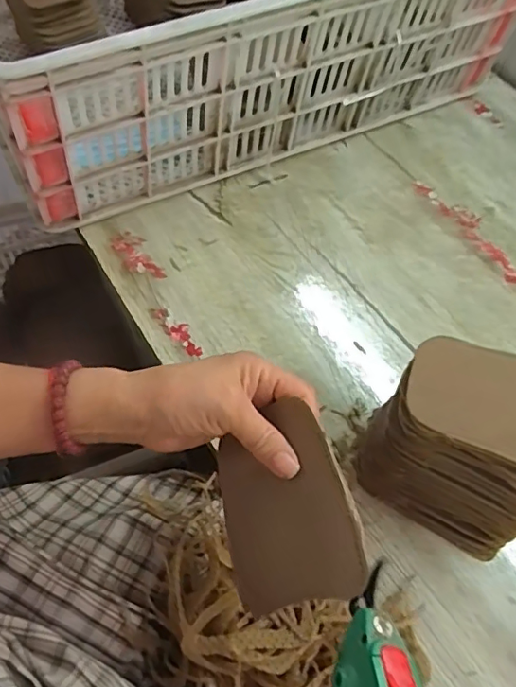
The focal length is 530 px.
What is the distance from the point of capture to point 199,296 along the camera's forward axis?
20.92 inches

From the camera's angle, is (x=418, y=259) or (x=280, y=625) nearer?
(x=280, y=625)

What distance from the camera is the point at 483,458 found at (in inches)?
14.77

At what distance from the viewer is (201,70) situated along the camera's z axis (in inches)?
19.37

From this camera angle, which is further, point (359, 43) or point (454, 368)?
point (359, 43)

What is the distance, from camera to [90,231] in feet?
1.831

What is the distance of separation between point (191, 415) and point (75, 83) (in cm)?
30.2

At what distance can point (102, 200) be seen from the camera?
1.863ft

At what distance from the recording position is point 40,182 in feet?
1.610

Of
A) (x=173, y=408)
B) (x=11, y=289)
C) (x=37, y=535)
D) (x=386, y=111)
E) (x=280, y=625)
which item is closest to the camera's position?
(x=173, y=408)

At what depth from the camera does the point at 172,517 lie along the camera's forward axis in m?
0.427

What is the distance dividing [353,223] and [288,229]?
0.242 ft

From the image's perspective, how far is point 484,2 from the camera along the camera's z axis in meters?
0.631

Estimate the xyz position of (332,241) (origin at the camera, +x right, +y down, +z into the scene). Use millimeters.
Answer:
(75, -108, 595)

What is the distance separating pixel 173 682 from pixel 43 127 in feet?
1.486

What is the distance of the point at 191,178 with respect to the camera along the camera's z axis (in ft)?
1.962

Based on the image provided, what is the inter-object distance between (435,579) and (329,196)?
1.364 feet

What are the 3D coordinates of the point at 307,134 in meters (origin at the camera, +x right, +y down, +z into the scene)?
(0.053, -0.246, 0.654)

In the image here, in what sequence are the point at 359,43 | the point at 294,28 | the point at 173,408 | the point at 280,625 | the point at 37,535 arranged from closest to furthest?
the point at 173,408, the point at 280,625, the point at 37,535, the point at 294,28, the point at 359,43

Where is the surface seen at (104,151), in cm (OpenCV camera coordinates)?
(-14.9, -18.2, 50.0)

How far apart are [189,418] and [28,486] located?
245mm

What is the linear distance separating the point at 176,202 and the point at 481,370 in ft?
1.178

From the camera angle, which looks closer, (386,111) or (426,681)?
(426,681)
